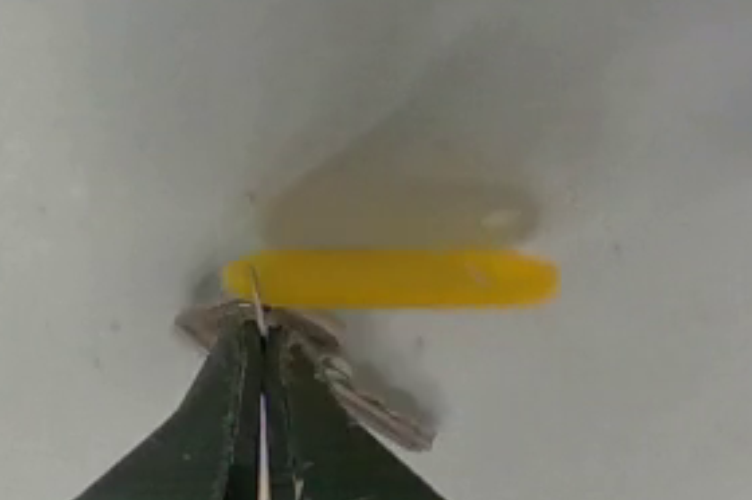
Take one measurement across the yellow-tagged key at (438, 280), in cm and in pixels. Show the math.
True size ≈ 5.2 cm
Edges: (224, 280), (557, 280)
Apparent size = 557 - 224 = 333 px
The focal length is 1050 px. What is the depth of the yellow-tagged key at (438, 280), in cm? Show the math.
Distance from the camera = focal length · true size / apparent size = 1050 · 5.2 / 333 = 16.4 cm
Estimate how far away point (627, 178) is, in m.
0.159
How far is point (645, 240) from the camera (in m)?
0.166
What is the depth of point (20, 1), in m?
0.141
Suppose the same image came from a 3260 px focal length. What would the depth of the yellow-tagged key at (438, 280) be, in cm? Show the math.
Distance from the camera = focal length · true size / apparent size = 3260 · 5.2 / 333 = 50.9 cm
